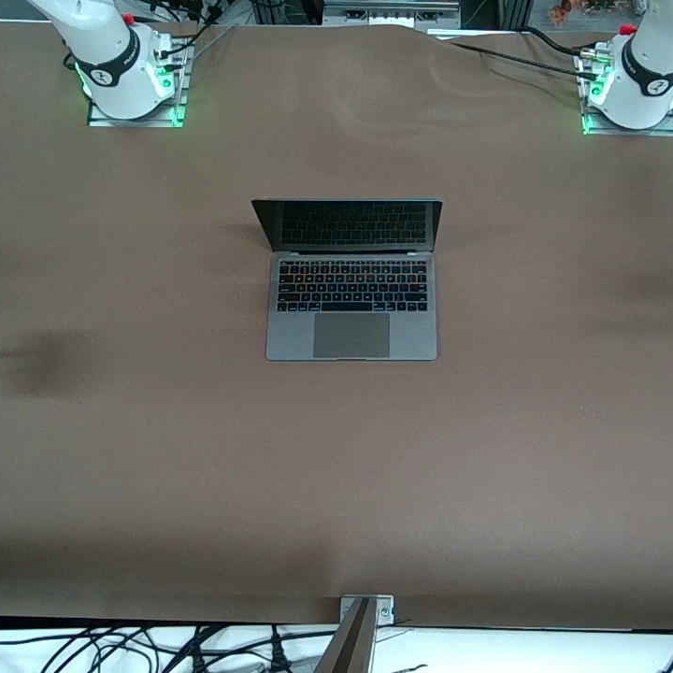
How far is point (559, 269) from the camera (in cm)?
115.2
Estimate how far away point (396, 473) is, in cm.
103.1
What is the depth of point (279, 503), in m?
1.02
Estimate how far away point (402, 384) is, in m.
1.08
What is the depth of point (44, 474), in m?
1.03
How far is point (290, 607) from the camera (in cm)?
95.8
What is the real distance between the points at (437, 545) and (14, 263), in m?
0.94
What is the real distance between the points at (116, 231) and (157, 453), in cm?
44.7
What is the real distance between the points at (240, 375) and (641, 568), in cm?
74.2
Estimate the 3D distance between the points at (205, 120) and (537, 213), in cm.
70.2
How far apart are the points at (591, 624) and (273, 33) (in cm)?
129.5
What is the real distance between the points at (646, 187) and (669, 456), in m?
0.53
